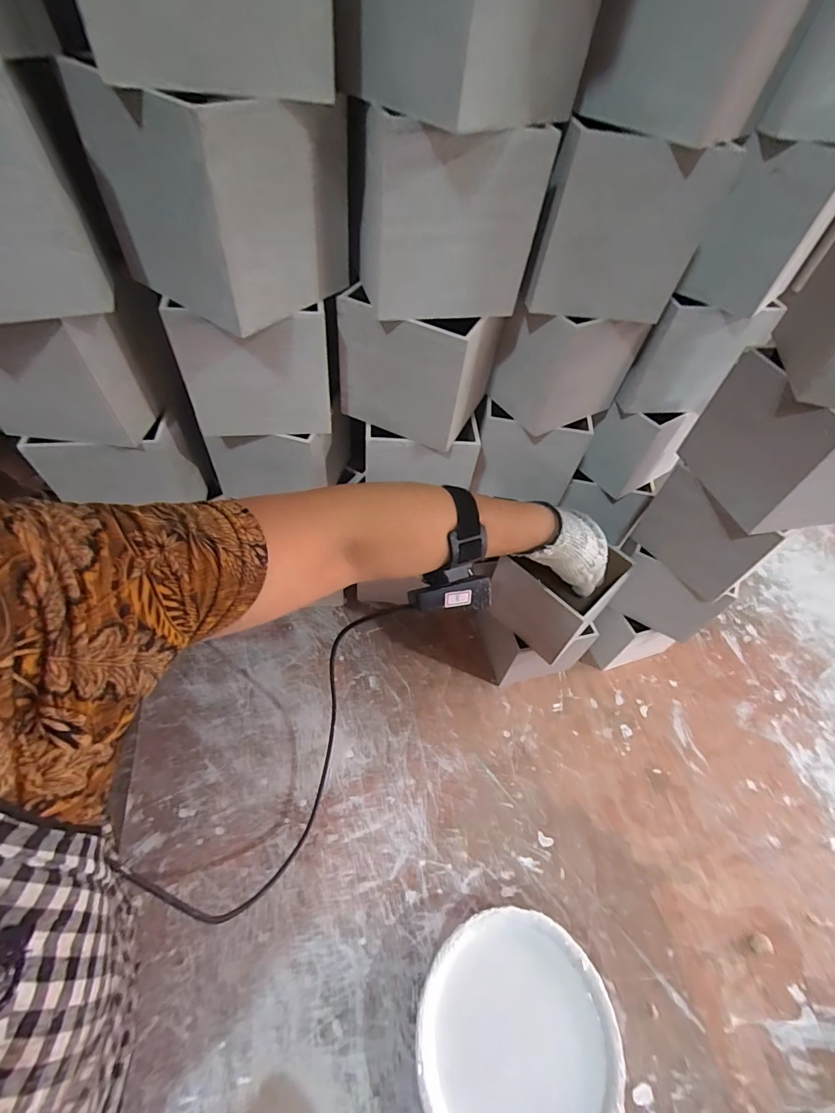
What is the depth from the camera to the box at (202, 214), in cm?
28.5
